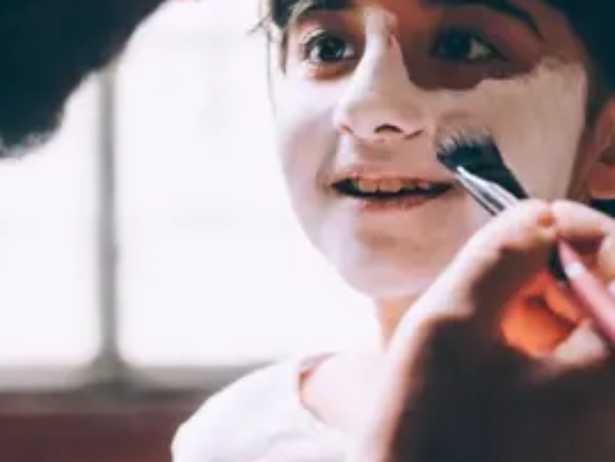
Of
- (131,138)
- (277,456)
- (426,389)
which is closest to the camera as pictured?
(426,389)

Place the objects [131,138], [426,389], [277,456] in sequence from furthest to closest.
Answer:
[131,138], [277,456], [426,389]

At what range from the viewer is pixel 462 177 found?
28.8 inches

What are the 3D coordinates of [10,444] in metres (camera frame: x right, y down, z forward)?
(-0.28, 0.20, 1.56)

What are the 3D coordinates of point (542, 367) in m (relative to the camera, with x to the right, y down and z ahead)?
(0.08, 0.05, 0.56)

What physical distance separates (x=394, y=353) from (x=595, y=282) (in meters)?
0.07

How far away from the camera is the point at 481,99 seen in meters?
0.77

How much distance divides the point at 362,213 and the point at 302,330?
2.93 ft

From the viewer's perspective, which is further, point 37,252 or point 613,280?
point 37,252

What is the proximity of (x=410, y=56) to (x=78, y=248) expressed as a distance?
2.90ft

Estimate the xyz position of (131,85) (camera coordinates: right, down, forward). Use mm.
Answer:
(-169, -140, 1576)

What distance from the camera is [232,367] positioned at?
1.60 meters

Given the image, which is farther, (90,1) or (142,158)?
(142,158)

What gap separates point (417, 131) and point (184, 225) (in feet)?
2.93

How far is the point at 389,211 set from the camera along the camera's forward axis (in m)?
0.78

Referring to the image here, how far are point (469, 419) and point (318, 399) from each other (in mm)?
330

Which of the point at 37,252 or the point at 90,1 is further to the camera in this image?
the point at 37,252

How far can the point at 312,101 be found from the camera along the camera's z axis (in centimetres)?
80

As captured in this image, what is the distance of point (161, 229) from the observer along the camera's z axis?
64.2 inches

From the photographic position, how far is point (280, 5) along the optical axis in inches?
33.2

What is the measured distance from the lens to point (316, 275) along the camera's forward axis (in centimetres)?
165

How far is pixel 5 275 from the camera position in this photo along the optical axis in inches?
64.2
